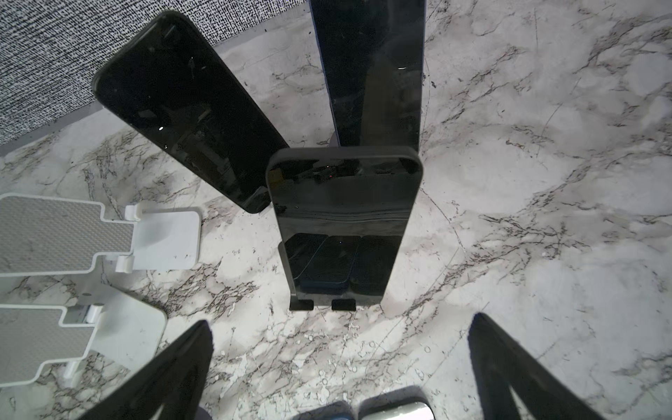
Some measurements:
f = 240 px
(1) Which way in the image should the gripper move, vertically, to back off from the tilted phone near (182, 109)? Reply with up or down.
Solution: Down.
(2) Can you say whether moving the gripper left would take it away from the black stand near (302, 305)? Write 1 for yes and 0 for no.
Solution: 0
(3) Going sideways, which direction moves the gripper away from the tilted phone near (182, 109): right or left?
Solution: Right.
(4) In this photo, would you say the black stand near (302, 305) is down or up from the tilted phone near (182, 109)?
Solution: Down.
